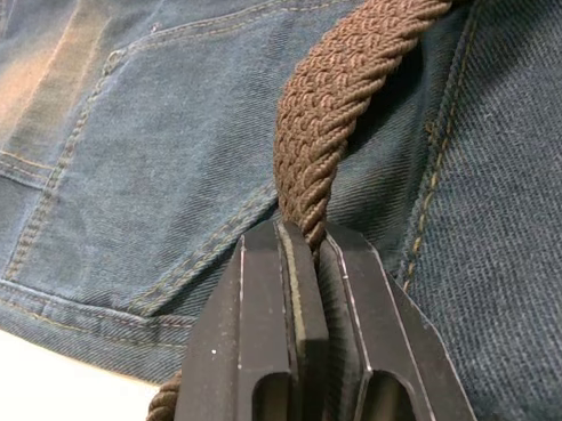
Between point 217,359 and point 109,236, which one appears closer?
point 217,359

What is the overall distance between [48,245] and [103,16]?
6.86 inches

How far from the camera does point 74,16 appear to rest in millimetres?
311

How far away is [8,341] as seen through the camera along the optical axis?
220 mm

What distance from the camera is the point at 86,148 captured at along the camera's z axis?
24.8 cm

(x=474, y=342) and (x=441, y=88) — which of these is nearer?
(x=474, y=342)

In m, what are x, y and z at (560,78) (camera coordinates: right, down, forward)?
(0.061, -0.029, 0.100)

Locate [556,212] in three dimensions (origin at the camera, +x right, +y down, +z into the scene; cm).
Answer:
(5.4, 0.0, 8.8)

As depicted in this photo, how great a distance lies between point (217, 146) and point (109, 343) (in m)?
0.089

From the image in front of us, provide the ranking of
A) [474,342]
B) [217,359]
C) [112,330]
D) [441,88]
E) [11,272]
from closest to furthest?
[217,359] → [474,342] → [441,88] → [112,330] → [11,272]

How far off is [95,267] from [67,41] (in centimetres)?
18.4

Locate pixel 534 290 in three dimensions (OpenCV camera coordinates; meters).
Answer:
(0.046, 0.015, 0.082)

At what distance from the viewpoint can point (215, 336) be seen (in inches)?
2.44

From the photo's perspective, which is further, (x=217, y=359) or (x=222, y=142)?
(x=222, y=142)

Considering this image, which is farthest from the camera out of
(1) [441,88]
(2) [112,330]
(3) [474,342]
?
(2) [112,330]

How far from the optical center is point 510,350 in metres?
0.077

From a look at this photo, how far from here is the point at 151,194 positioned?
0.194 m

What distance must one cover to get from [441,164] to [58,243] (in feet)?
0.630

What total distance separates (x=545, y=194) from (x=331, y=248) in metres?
0.048

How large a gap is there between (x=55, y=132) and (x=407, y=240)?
241 mm

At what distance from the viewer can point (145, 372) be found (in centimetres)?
15.7

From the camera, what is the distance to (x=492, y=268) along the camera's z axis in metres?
0.090

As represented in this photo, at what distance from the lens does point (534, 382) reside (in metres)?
0.071
